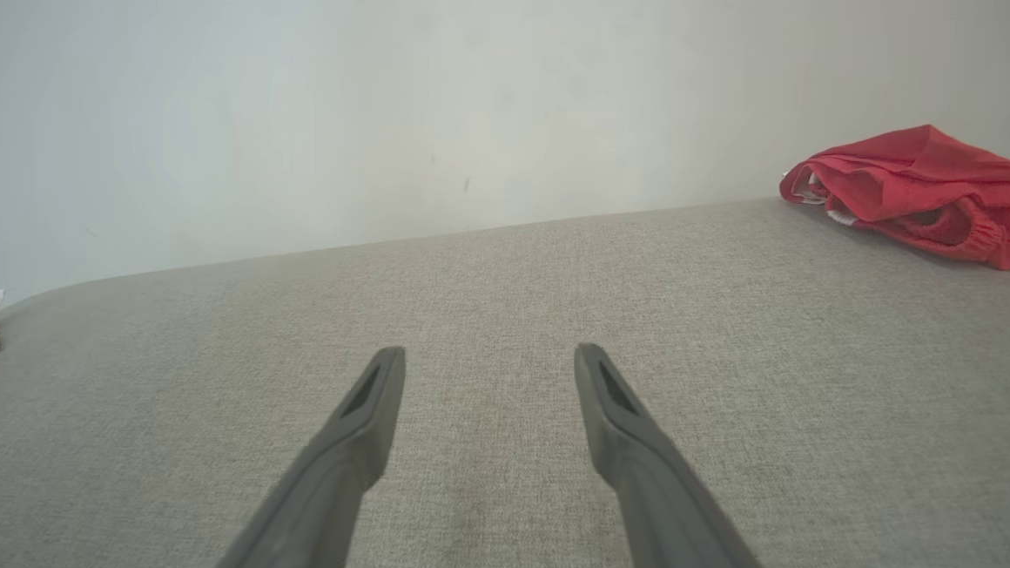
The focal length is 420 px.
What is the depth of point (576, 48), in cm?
42.5
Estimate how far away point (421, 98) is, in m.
0.466
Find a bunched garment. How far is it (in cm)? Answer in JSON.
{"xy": [932, 196], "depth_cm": 22.7}
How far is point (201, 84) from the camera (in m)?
0.476
